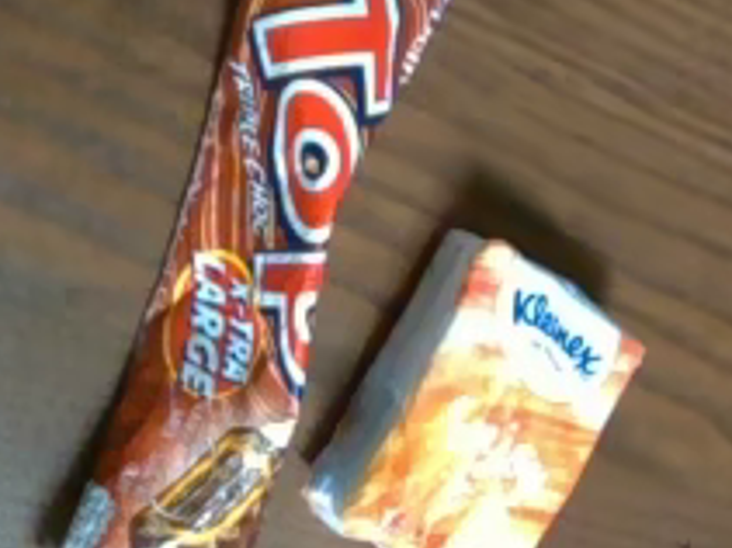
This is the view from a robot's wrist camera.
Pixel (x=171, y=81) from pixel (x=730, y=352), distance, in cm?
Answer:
17.1 centimetres
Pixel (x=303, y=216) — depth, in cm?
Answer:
22.8 centimetres
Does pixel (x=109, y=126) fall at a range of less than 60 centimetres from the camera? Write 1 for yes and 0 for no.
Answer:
1
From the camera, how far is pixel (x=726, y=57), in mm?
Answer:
302 millimetres
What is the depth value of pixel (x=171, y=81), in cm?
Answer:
24.6 centimetres
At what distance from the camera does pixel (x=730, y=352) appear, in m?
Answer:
0.318 metres
